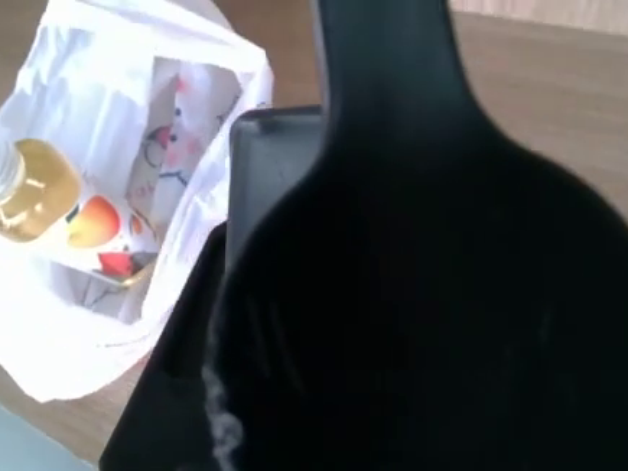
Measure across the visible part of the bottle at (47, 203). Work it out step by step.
True span ≈ 5.9 cm
Endpoints: (18, 243), (74, 168)
Span in pixels = √((74 − 18)² + (243 − 168)²) = 94 px
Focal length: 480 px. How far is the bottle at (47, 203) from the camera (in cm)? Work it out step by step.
Depth = focal length × true span / span in pixels = 480 × 5.9 / 94 = 30.1 cm
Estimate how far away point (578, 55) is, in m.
0.364
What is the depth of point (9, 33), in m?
0.565
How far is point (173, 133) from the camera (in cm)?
43.1
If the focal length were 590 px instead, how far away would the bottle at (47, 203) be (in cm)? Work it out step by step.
Depth = focal length × true span / span in pixels = 590 × 5.9 / 94 = 37.0 cm
